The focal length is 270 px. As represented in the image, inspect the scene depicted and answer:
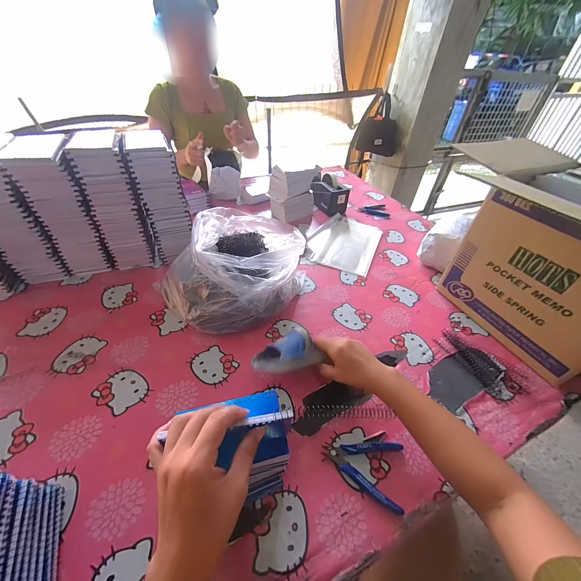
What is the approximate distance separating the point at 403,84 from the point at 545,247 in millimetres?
1777

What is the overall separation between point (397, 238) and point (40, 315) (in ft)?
3.216

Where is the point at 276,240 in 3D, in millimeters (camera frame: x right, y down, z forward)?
(-34, -117, 627)

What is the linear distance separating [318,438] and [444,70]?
2087mm

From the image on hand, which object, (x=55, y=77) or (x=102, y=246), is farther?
(x=55, y=77)

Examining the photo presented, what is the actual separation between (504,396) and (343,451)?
325mm

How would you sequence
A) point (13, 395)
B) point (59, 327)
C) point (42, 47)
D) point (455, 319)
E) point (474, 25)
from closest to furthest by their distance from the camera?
point (13, 395), point (59, 327), point (455, 319), point (42, 47), point (474, 25)

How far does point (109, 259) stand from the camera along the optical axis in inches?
26.68

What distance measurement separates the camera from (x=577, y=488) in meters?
1.127

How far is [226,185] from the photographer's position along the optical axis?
0.987m

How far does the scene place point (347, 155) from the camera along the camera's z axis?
2.039m

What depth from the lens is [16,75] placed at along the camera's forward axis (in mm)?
1125

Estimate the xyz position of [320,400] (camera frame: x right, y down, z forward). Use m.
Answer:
(0.053, 0.195, 0.476)

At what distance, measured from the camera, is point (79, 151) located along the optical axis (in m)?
0.518

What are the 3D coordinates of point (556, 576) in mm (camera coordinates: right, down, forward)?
(210, 226, 212)

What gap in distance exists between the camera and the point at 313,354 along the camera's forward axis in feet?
1.526

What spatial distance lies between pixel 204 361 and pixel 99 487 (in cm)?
22.2

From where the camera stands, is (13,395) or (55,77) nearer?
(13,395)

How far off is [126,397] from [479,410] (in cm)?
61.5

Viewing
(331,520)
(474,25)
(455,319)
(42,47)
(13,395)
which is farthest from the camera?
(474,25)

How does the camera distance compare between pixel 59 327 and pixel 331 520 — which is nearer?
pixel 331 520

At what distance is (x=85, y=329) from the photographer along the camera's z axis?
1.831ft

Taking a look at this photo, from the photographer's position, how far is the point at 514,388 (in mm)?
507
